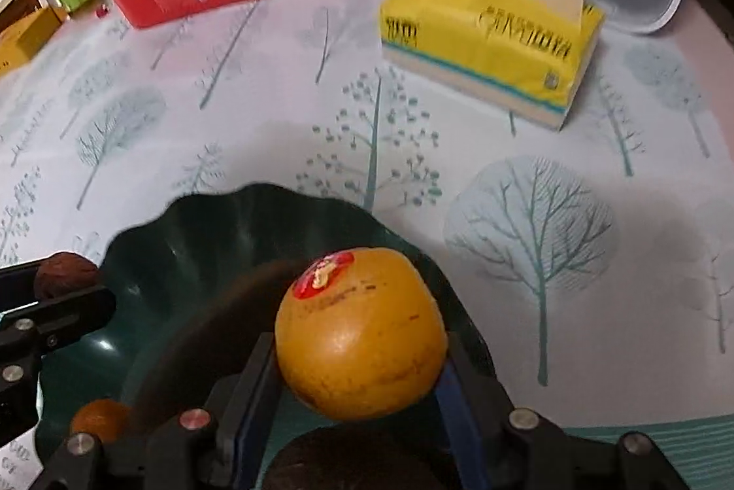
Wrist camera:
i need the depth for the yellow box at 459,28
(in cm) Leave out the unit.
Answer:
20.6
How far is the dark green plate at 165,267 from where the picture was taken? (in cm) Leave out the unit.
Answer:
19.9
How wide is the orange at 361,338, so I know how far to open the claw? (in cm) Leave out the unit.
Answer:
4.4
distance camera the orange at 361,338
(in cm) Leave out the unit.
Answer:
9.3
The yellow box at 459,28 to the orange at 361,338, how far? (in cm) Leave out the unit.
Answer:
19.5
